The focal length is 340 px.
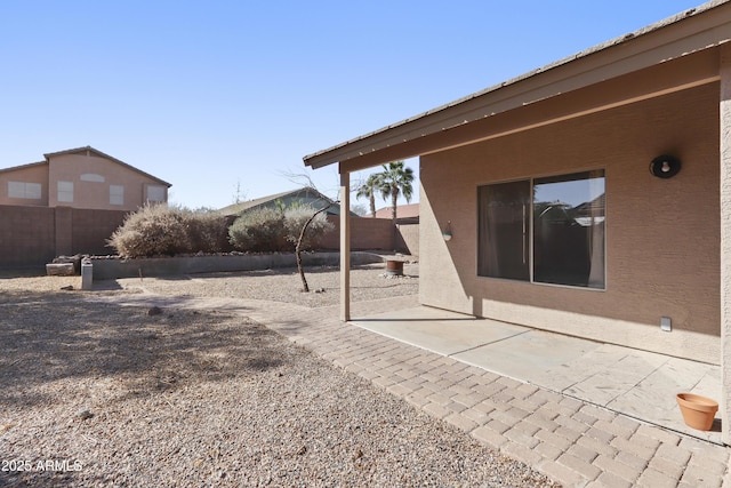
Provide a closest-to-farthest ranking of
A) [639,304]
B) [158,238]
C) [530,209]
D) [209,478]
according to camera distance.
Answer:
1. [209,478]
2. [639,304]
3. [530,209]
4. [158,238]

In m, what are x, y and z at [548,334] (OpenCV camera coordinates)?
(2.67, 1.31, 5.01)

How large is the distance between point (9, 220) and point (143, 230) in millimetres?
4630

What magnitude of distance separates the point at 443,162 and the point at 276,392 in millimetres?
5007

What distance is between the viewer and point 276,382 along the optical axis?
3.38 m

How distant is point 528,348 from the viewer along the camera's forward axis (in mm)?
4402

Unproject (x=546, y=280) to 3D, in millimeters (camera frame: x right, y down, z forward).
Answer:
(2728, 551, 5180)

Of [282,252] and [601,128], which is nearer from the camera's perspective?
[601,128]

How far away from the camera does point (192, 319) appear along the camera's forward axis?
19.1ft

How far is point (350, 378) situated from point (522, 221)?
3.75 meters

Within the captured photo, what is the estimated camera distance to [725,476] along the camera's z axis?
199 centimetres

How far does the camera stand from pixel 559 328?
16.3 ft

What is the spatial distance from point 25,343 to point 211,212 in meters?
10.5

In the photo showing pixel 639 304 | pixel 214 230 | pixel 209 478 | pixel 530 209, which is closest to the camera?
pixel 209 478

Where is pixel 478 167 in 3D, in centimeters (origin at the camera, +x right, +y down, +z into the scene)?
(195, -133, 597)

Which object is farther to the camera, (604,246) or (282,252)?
(282,252)

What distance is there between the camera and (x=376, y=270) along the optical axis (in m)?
14.1

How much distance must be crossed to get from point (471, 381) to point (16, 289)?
10653 mm

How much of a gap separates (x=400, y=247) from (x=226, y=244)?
10807 millimetres

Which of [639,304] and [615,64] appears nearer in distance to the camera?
[615,64]

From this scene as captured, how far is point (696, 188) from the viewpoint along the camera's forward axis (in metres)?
3.80

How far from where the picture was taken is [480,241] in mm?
5996

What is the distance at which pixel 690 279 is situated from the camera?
3.85 meters
